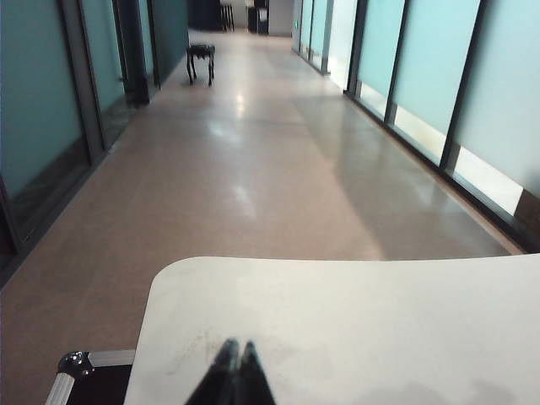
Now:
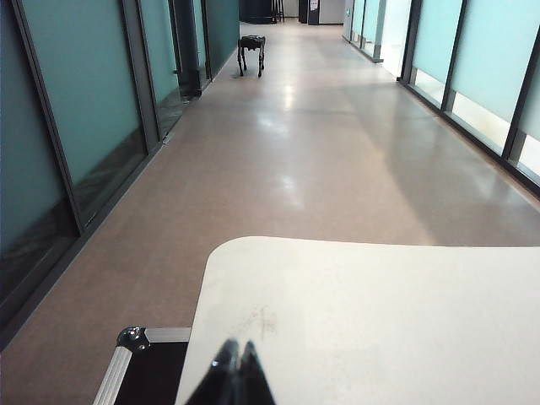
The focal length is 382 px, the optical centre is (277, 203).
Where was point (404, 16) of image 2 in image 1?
[349, 32]
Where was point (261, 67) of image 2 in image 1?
[212, 76]
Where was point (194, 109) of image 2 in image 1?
[141, 117]
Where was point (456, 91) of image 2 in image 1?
[397, 104]
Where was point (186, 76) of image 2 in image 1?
[133, 83]
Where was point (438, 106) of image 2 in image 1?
[381, 118]
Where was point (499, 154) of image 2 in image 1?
[437, 164]
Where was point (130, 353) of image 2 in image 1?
[72, 379]
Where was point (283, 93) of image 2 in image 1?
[233, 102]
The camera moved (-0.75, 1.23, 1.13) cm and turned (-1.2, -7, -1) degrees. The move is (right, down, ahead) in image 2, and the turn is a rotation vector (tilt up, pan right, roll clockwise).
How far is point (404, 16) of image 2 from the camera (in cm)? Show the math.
Match in image 1: (349, 32)
Lens distortion: small
With the camera's turn undone = (349, 32) rotated by (1.2, 7, 1) degrees = (403, 18)
Disparity in y = 18 − 16 = 2 px, too small to triangulate
Depth ≈ 421.3 cm
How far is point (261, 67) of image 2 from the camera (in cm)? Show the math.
Match in image 1: (212, 76)
Lens distortion: small
With the camera's turn undone = (212, 76) rotated by (1.2, 7, 1) degrees = (261, 68)
Disparity in y = 68 − 67 = 1 px, too small to triangulate
Depth ≈ 491.6 cm
